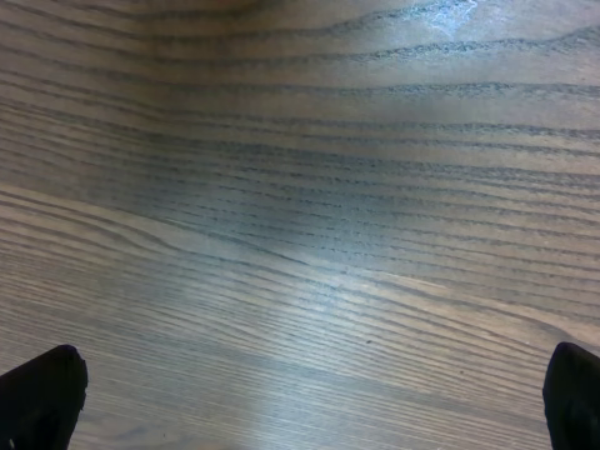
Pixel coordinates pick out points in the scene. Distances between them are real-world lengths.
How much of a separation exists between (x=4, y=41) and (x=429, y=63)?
6.08 inches

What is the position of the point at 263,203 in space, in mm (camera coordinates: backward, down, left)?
(-174, -9, 16)

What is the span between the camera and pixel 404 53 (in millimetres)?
140

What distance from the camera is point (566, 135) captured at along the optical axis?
0.150m

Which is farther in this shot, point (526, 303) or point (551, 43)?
point (526, 303)

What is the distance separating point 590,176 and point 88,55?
196mm

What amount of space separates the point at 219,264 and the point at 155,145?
61 mm

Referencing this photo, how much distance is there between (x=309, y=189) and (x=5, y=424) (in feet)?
0.407

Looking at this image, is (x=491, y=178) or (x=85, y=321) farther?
(x=85, y=321)

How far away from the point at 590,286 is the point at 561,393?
0.402 ft

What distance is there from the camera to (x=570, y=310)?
0.190m

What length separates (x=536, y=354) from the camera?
0.206 m

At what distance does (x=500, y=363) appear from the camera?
21.1cm

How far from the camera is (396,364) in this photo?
8.52 inches

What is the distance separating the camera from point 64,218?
0.185 m

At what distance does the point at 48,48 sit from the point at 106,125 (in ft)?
0.107

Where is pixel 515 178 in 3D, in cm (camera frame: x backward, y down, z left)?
(-16.0, -1.8, -8.5)

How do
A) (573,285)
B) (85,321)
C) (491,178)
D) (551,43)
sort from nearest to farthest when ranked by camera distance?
(551,43) < (491,178) < (573,285) < (85,321)

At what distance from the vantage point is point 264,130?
15.8 centimetres

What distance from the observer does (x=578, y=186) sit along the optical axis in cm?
16.0

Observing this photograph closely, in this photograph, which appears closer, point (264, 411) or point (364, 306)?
point (364, 306)

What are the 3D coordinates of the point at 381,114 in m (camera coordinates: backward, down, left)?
(-0.151, -0.041, -0.030)

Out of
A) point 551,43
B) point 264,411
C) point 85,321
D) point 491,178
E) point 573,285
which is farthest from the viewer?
point 264,411
